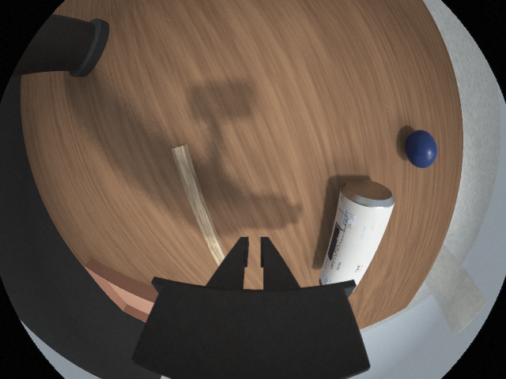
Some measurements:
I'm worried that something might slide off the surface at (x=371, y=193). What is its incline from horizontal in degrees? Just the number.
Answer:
90
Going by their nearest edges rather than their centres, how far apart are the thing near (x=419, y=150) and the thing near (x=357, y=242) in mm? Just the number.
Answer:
44
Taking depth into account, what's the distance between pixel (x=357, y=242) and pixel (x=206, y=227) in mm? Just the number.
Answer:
150
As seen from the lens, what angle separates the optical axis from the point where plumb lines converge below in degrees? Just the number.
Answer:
24
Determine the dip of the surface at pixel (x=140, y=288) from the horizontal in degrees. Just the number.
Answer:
90
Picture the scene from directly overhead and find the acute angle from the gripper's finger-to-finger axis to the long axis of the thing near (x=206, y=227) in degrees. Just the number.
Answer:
79
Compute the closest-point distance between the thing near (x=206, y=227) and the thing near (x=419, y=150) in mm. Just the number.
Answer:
215
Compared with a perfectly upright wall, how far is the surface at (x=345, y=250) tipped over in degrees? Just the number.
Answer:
43
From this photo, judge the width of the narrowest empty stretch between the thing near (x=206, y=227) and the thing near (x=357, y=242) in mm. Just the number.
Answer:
114
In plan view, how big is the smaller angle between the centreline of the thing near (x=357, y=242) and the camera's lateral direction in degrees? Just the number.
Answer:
86
